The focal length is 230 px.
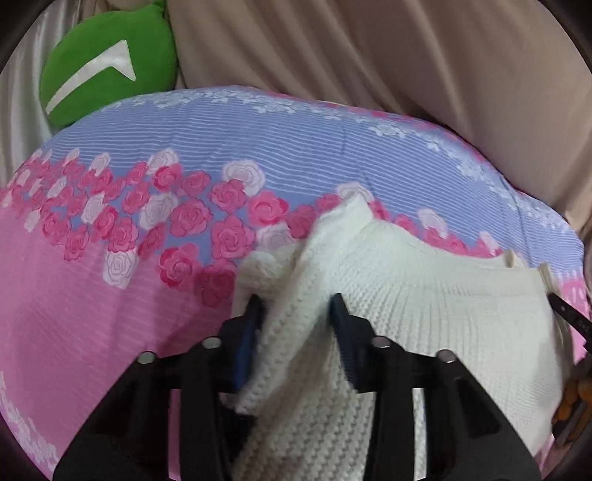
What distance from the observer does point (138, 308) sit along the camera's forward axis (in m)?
0.114

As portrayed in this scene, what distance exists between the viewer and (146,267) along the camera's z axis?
12.8 centimetres

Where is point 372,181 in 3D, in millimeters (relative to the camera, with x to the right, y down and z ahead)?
(78, -61, 216)

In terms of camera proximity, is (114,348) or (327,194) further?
(327,194)

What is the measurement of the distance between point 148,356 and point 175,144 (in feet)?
0.681

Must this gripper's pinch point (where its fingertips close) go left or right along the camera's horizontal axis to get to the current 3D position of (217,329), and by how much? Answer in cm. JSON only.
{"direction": "left", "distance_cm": 4.7}

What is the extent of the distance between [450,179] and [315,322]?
26.3 cm

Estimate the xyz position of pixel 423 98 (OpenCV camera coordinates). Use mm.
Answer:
(232, -261, 305)

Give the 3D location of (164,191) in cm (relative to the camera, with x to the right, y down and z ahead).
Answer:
(-11.1, -4.3, 16.7)

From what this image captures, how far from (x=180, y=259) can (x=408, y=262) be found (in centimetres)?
16.1

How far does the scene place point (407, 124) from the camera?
286 mm

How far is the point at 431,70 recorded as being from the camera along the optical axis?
0.234 meters

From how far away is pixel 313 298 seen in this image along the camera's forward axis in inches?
4.32

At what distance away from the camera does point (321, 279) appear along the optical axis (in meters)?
0.116

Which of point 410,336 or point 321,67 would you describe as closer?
point 410,336

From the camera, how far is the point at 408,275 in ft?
0.488

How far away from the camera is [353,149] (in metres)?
0.229

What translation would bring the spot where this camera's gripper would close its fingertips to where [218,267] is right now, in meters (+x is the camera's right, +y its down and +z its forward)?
(-0.051, -0.018, 0.015)

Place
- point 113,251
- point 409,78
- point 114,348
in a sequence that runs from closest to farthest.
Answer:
1. point 114,348
2. point 113,251
3. point 409,78

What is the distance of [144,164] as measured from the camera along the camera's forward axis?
7.15 inches

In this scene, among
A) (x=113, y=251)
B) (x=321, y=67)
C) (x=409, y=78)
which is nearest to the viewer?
(x=113, y=251)

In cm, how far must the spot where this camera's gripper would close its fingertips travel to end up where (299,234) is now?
5.9

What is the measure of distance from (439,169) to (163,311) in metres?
0.323

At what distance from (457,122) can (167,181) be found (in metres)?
0.470

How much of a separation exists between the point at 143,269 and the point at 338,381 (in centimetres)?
13.6

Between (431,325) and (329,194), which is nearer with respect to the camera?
(431,325)

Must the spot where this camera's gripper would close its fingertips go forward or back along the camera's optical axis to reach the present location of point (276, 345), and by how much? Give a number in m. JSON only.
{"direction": "back", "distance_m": 0.037}
